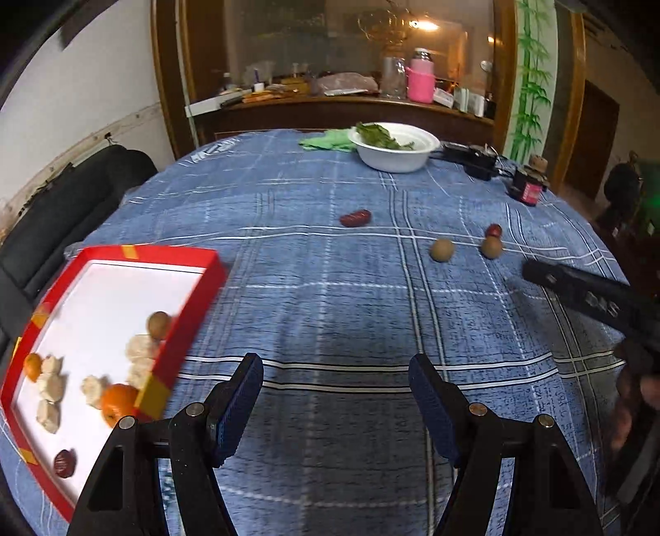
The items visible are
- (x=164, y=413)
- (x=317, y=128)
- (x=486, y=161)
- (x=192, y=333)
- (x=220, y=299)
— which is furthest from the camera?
(x=317, y=128)

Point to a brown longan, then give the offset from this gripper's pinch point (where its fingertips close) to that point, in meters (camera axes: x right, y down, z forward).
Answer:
(159, 325), offset (-0.128, -0.011, 0.027)

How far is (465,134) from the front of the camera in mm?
573

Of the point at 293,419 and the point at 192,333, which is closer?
the point at 293,419

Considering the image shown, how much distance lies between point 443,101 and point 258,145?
1.862 ft

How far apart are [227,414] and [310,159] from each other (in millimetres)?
433

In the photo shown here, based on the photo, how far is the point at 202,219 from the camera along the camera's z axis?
28.1cm

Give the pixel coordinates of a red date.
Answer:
(65, 463)

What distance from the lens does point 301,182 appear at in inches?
13.34

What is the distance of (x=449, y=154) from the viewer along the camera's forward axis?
39.9 centimetres

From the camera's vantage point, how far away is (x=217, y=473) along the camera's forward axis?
10.8cm

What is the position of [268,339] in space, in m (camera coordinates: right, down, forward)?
(-0.043, 0.032, 0.170)

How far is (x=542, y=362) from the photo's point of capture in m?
0.143

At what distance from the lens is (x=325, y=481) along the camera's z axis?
0.355 ft

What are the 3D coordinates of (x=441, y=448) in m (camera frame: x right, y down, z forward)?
(0.036, 0.051, 0.067)

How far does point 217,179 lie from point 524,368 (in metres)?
0.479

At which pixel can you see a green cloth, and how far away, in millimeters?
(328,140), 449 millimeters

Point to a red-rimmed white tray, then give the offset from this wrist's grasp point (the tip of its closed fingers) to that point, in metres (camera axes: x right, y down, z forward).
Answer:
[188,307], offset (-0.102, -0.024, 0.031)

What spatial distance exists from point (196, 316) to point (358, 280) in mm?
131

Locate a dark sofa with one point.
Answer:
[70, 215]

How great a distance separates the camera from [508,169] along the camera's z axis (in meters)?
0.366

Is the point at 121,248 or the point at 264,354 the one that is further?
the point at 121,248
